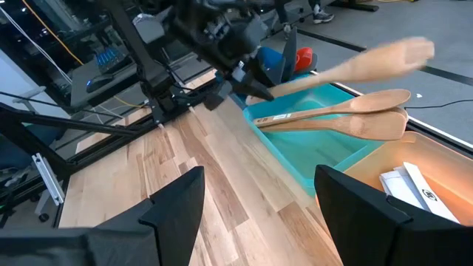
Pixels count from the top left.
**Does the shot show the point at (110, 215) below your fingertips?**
yes

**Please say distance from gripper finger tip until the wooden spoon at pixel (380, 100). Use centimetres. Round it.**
around 35 cm

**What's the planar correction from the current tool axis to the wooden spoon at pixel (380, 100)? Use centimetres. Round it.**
right by 21 cm, then down by 3 cm

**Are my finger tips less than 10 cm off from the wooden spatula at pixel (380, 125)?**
no

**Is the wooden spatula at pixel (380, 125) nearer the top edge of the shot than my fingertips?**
yes

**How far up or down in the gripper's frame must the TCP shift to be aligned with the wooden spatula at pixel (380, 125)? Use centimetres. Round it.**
down by 6 cm

